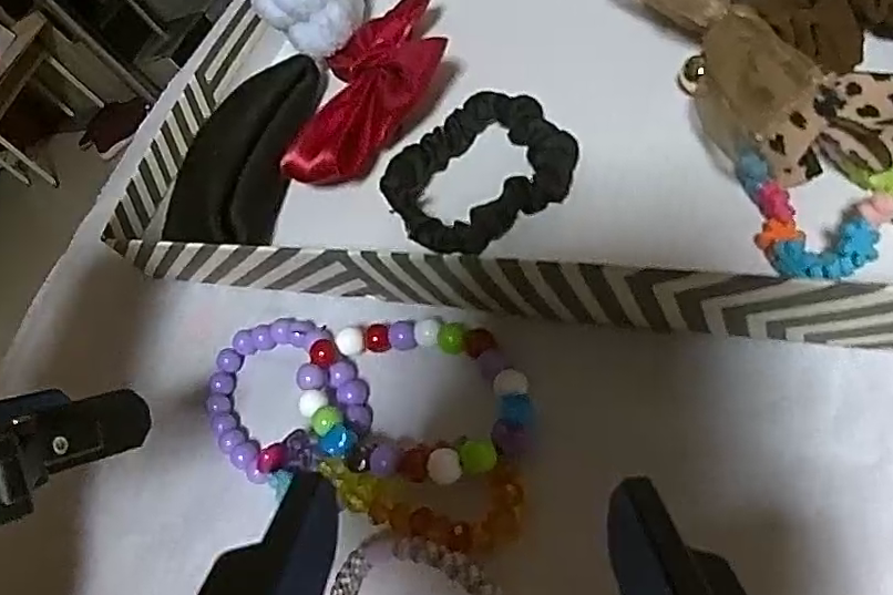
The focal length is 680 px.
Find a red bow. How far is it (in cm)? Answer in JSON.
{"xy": [387, 67], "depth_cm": 26.1}
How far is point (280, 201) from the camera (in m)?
0.276
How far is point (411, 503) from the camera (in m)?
0.189
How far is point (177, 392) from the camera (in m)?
0.258
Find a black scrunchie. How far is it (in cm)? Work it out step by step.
Pixel: (553, 151)
Edge pixels: (403, 221), (553, 125)
Size in the image = sqrt((553 - 403)**2 + (221 - 125)**2) = 178 px
True size ~ 6.2 cm
Depth = focal length * true size / size in the image = 680 * 6.2 / 178 = 23.7 cm
